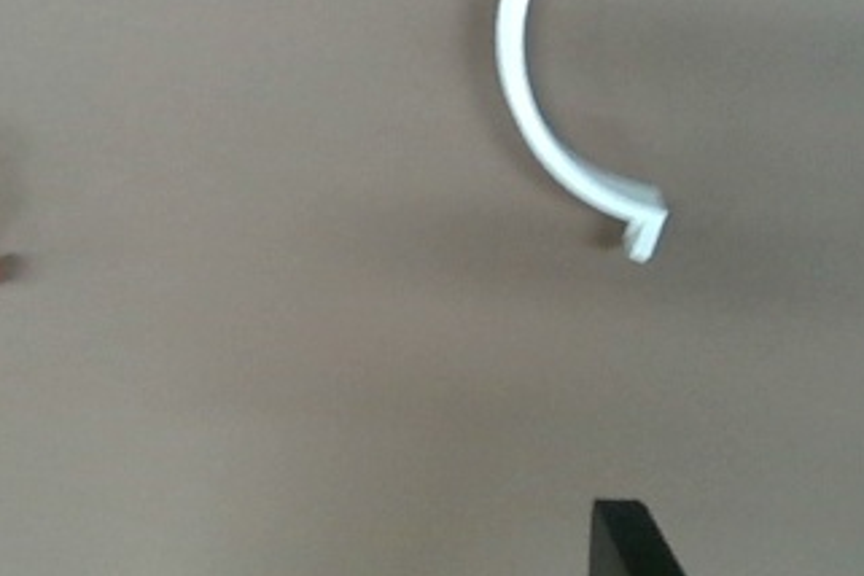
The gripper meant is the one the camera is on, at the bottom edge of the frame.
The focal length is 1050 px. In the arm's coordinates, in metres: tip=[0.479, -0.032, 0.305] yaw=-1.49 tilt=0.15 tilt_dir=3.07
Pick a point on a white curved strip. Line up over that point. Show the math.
White curved strip: pixel (636, 203)
Spot straight below the gripper: (340, 136)
Gap right in the image ≈ 0.126 m
Gap up in the image ≈ -0.025 m
Image right, in the arm's axes = (cos(yaw), sin(yaw)) = (cos(-1.49), sin(-1.49)) = (0.081, -0.997)
Image up, in the arm's axes = (-sin(yaw), cos(yaw)) = (0.997, 0.081)
Move = gap right × image right + gap up × image up = 0.126 × (0.081, -0.997) + (-0.025) × (0.997, 0.081) = (-0.015, -0.128) m
New position = tip + move = (0.479, -0.032) + (-0.015, -0.128) = (0.464, -0.160) m
Distance to move = √((-0.015)² + (-0.128)²) = 0.129 m
Lined up already (within 0.02 m)? 0.129 ≥ 0.02, so no
